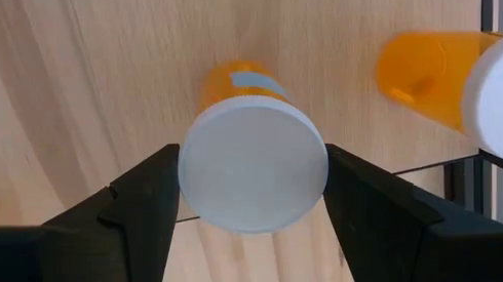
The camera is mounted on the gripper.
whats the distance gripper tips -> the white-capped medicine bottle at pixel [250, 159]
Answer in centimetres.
1.6

